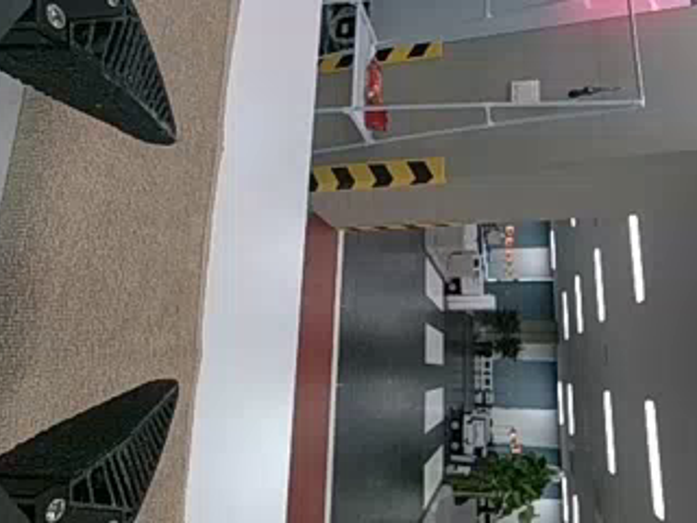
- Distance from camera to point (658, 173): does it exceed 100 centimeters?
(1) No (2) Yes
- 2
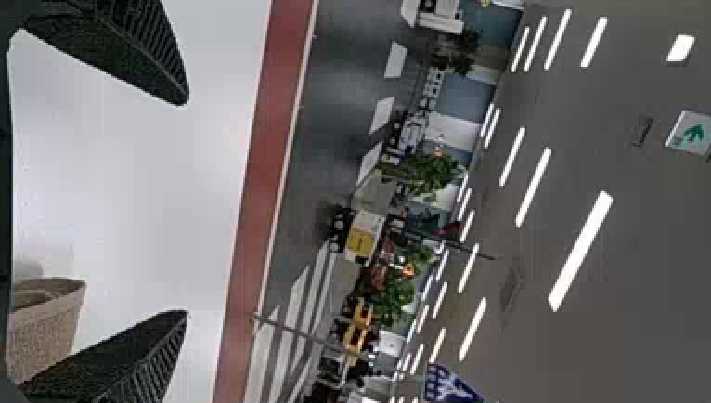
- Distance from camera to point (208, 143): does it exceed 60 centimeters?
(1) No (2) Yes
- 1
